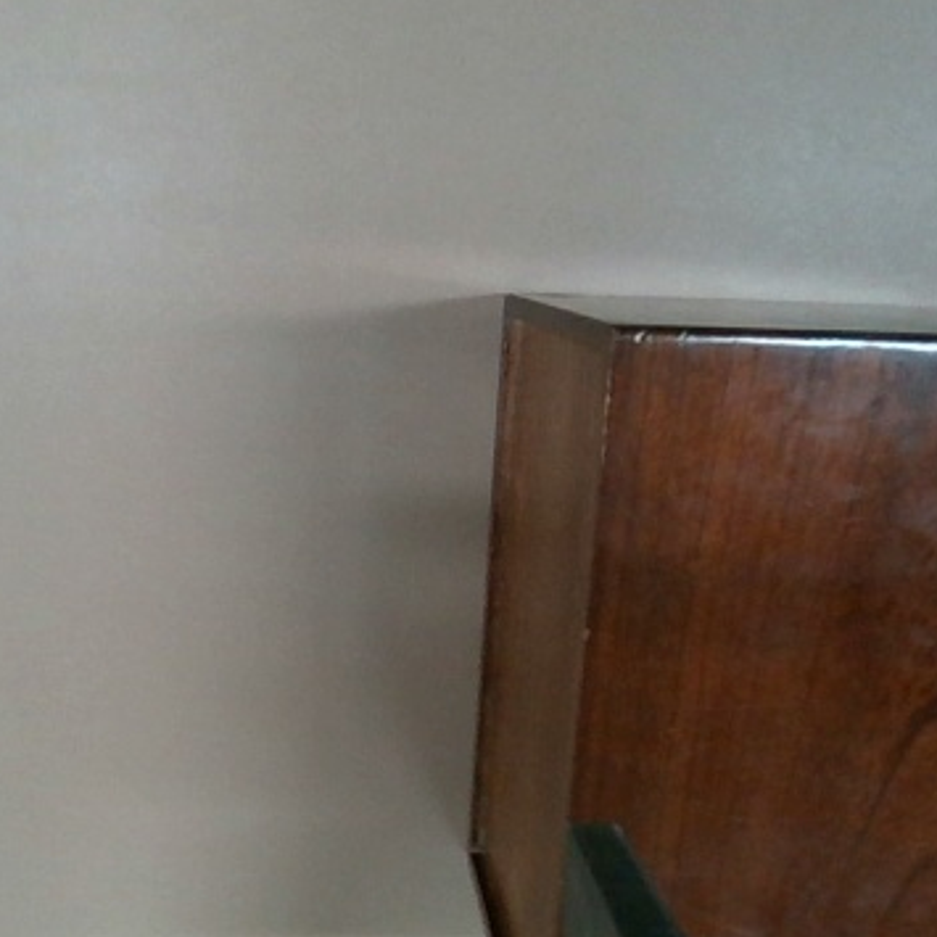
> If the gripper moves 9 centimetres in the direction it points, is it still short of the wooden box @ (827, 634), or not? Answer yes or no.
Yes
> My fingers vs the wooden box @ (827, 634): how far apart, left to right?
19.6 centimetres right
